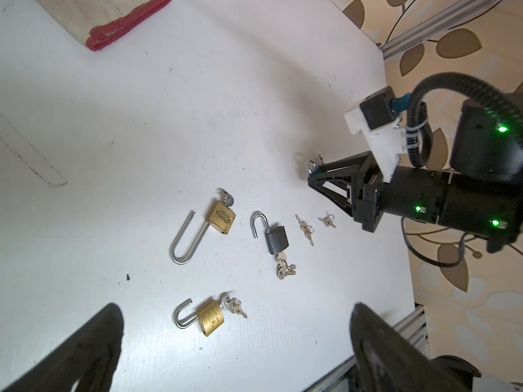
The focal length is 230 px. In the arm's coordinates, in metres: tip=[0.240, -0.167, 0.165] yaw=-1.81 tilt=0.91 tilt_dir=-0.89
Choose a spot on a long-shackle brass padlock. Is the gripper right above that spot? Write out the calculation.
Long-shackle brass padlock: at (220, 222)
Going straight down, the gripper lands at: (133, 276)
Gap right in the image ≈ 0.087 m
Gap up in the image ≈ 0.050 m
Image right, in the arm's axes = (cos(yaw), sin(yaw)) = (cos(-1.81), sin(-1.81)) = (-0.237, -0.972)
Image up, in the arm's axes = (-sin(yaw), cos(yaw)) = (0.972, -0.237)
Move = gap right · image right + gap up · image up = 0.087 · (-0.237, -0.972) + 0.050 · (0.972, -0.237) = (0.028, -0.096) m
Target = tip + move = (0.240, -0.167) + (0.028, -0.096) = (0.268, -0.263) m
Length of the move = √(0.028² + (-0.096)²) = 0.100 m
Lined up (within 0.02 m)? 0.100 ≥ 0.02, so no
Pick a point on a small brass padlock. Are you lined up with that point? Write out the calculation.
Small brass padlock: at (210, 317)
Going straight down, the gripper lands at: (133, 276)
Gap right in the image ≈ 0.078 m
Gap up in the image ≈ -0.045 m
Image right, in the arm's axes = (cos(yaw), sin(yaw)) = (cos(-1.81), sin(-1.81)) = (-0.237, -0.972)
Image up, in the arm's axes = (-sin(yaw), cos(yaw)) = (0.972, -0.237)
Move = gap right · image right + gap up · image up = 0.078 · (-0.237, -0.972) + (-0.045) · (0.972, -0.237) = (-0.062, -0.065) m
Target = tip + move = (0.240, -0.167) + (-0.062, -0.065) = (0.178, -0.232) m
Length of the move = √((-0.062)² + (-0.065)²) = 0.090 m
Lined up (within 0.02 m)? 0.090 ≥ 0.02, so no
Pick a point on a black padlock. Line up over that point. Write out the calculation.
Black padlock: at (276, 239)
Going straight down, the gripper lands at: (133, 276)
Gap right in the image ≈ 0.179 m
Gap up in the image ≈ 0.031 m
Image right, in the arm's axes = (cos(yaw), sin(yaw)) = (cos(-1.81), sin(-1.81)) = (-0.237, -0.972)
Image up, in the arm's axes = (-sin(yaw), cos(yaw)) = (0.972, -0.237)
Move = gap right · image right + gap up · image up = 0.179 · (-0.237, -0.972) + 0.031 · (0.972, -0.237) = (-0.012, -0.181) m
Target = tip + move = (0.240, -0.167) + (-0.012, -0.181) = (0.228, -0.348) m
Length of the move = √((-0.012)² + (-0.181)²) = 0.181 m
Lined up before moving (within 0.02 m)? 0.181 ≥ 0.02, so no
